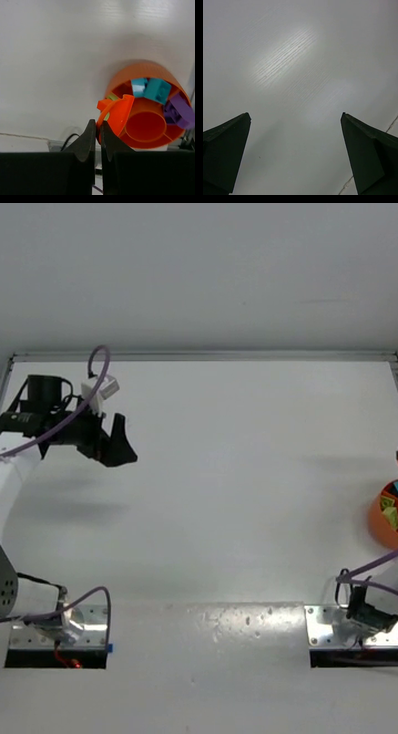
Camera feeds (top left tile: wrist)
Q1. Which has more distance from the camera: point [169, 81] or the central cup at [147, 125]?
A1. Of the two, the central cup at [147, 125] and point [169, 81], the farther is the central cup at [147, 125].

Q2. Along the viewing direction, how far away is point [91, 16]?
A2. The camera sees point [91, 16] at a depth of 28.8 cm.

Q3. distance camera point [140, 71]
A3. From where the picture was taken, point [140, 71] is about 25.2 cm away.

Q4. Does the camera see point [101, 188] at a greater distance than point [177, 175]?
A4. Yes.

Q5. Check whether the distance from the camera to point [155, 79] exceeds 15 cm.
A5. Yes.

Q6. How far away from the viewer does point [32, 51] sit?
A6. Point [32, 51] sits 33.9 cm from the camera.

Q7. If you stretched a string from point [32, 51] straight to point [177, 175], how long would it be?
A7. Measured in 3D, the distance from point [32, 51] to point [177, 175] is 36.2 cm.

